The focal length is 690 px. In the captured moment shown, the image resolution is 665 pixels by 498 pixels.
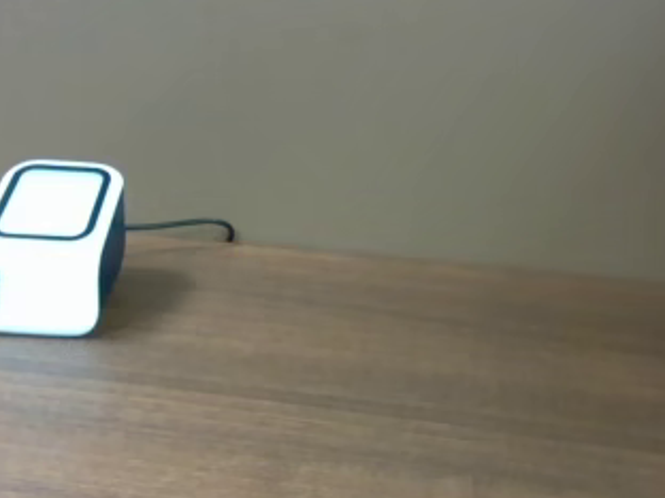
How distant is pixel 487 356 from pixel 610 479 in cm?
13.2

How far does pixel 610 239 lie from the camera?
619 millimetres

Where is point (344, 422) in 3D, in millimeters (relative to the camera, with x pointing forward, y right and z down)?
(408, 7, 104)

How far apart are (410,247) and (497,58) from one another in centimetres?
17.8

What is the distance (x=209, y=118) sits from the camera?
1.955 ft

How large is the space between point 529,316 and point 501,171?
130 millimetres

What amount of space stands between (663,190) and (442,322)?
0.779 feet

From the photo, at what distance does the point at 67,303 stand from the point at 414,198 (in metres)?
0.30

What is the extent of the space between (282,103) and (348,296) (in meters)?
0.17

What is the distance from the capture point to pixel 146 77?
0.58 metres

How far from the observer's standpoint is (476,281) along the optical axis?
601mm

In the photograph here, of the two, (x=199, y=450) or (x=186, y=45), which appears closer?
(x=199, y=450)

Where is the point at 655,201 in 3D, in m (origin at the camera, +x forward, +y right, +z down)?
(0.602, 0.279, -0.041)

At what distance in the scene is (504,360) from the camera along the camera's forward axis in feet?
1.59

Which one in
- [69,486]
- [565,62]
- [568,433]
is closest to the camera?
[69,486]

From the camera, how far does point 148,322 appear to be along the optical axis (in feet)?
1.63

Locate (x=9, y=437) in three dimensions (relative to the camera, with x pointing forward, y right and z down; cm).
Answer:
(37.3, -17.9, 10.5)

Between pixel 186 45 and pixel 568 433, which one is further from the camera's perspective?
pixel 186 45

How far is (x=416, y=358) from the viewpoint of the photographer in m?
0.48

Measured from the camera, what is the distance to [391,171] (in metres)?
0.61

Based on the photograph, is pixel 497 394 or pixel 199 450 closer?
pixel 199 450

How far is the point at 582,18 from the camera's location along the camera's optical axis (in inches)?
21.51

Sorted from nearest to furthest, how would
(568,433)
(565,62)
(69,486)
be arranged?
(69,486)
(568,433)
(565,62)
